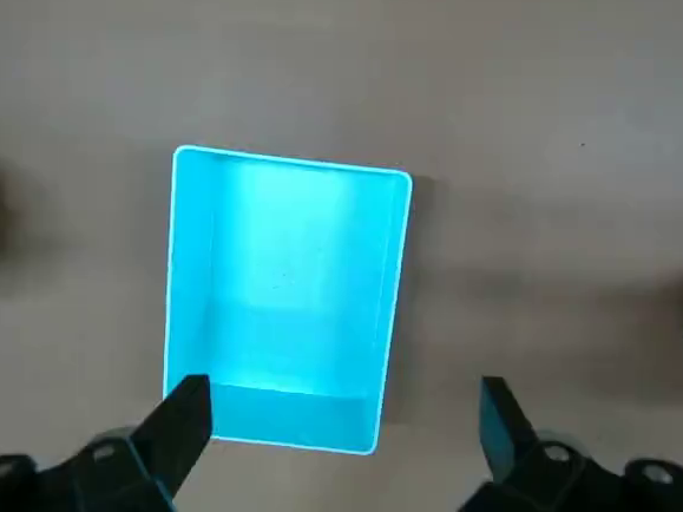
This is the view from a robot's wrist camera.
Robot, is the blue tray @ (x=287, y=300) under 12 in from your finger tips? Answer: no
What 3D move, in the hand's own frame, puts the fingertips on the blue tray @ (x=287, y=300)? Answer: 4.3 in left, 3.4 in down, 16.6 in forward
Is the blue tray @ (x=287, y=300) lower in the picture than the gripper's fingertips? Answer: no
